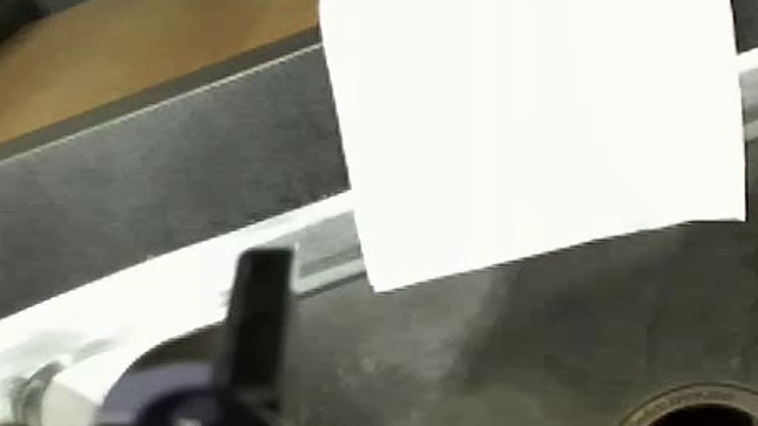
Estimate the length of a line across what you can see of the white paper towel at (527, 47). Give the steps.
True size ≈ 14.2 cm
Opposite edges: (332, 84), (728, 10)
Size in the image = √((728 - 332)² + (84 - 10)²) = 403 px
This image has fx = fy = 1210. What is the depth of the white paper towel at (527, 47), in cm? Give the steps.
Distance = focal length · true size / size in the image = 1210 · 14.2 / 403 = 42.6 cm
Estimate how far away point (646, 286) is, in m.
0.610
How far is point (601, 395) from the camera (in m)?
0.635
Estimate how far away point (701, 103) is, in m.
0.435
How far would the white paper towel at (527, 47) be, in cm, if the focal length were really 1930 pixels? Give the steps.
Distance = focal length · true size / size in the image = 1930 · 14.2 / 403 = 68.0 cm
